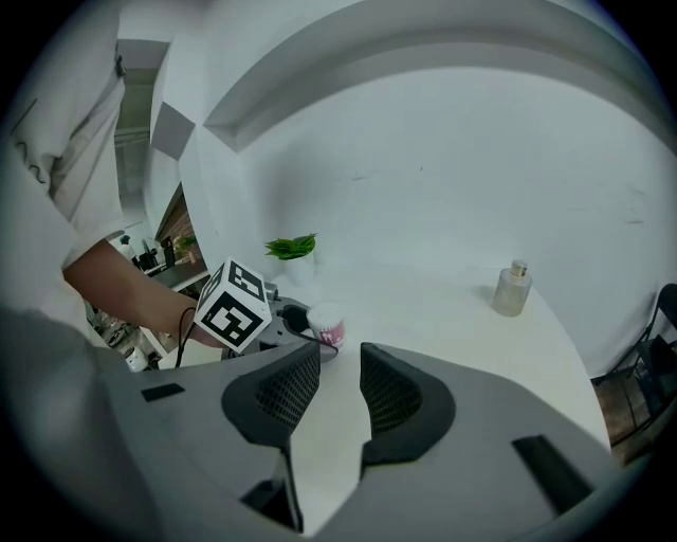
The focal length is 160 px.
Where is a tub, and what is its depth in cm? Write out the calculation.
Location: (327, 323)
Edge pixels: (309, 325), (343, 325)
Apparent size = 343 - 309 = 34 px
Real size: about 5.0 cm
Depth = focal length * real size / apparent size = 160 * 5.0 / 34 = 23.5 cm
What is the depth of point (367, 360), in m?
0.09
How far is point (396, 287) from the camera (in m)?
0.40
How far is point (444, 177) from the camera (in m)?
0.33
